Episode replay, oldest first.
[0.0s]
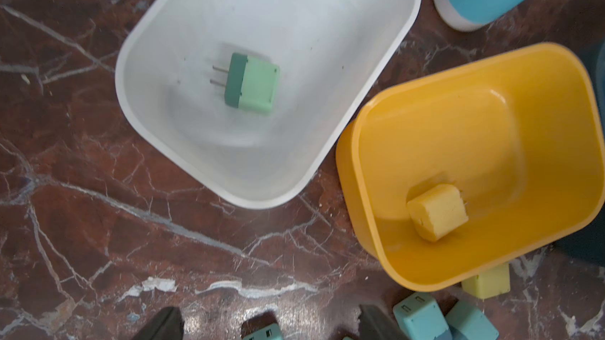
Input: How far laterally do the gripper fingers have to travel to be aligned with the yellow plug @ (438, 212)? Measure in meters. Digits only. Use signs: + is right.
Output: 0.169
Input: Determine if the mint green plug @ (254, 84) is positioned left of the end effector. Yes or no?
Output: yes
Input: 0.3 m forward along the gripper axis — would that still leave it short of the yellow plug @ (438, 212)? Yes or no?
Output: no
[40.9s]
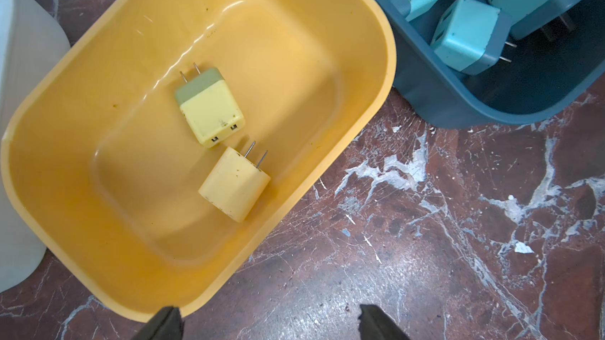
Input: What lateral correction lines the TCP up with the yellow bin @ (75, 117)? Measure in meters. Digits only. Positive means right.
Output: -0.142
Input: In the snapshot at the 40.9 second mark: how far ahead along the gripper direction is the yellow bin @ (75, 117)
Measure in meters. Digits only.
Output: 0.115
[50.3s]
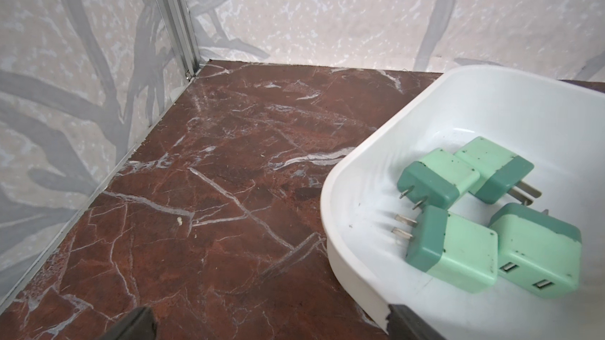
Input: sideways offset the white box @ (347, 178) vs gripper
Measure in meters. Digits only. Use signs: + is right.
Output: 0.056
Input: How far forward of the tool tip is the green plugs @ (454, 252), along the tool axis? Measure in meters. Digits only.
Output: 0.057
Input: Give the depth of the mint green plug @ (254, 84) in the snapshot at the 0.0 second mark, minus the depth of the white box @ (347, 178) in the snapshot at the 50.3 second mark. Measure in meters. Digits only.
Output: 0.046
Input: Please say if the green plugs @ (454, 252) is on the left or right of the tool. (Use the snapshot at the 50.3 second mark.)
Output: right
